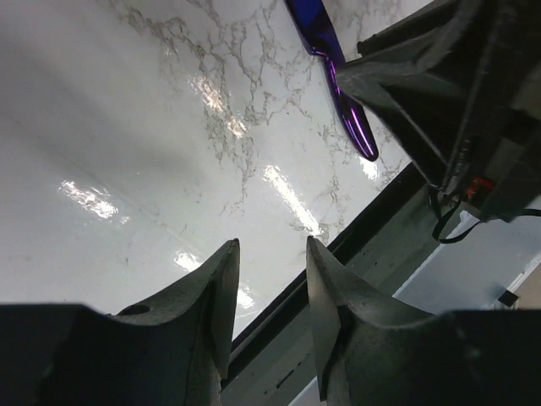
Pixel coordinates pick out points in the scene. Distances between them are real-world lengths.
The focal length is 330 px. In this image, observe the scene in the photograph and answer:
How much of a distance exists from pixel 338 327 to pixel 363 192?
20.7cm

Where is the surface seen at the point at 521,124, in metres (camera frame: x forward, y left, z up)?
(0.094, -0.071, 0.023)

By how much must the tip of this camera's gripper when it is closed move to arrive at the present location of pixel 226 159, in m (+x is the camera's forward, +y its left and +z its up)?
(0.037, 0.026, 0.044)

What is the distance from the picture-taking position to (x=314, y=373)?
35.9 centimetres

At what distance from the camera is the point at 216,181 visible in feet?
0.623

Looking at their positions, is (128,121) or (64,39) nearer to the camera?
(64,39)

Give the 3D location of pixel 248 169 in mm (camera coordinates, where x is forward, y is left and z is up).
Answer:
(198, 16, 21)

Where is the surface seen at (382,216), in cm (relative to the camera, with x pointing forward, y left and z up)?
(30.7, -9.9, -1.2)

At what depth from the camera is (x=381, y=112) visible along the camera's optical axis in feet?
0.506

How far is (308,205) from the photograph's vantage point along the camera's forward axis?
241 mm

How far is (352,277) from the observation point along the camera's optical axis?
0.330 ft

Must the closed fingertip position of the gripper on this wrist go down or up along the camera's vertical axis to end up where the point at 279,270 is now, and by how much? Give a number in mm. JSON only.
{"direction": "down", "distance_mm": 32}

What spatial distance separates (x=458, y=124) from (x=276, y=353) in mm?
259

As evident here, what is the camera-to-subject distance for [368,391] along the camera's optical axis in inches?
2.42

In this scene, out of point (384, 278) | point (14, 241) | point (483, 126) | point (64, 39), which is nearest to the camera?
point (483, 126)

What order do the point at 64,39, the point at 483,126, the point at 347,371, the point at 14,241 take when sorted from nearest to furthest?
the point at 347,371
the point at 483,126
the point at 64,39
the point at 14,241

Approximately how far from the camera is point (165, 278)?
0.202m

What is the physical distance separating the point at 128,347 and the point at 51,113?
0.419ft

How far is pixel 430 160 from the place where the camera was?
14.4cm

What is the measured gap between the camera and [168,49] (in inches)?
5.70

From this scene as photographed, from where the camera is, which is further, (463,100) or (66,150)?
(66,150)

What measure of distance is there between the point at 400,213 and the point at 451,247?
0.153 m

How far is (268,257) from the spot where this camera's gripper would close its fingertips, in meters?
0.097

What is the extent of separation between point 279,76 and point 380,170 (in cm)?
12.8

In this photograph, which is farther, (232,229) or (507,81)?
(232,229)

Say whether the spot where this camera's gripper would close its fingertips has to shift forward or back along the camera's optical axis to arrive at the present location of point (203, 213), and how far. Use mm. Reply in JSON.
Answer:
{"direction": "forward", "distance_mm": 46}

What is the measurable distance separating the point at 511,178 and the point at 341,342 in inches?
2.81
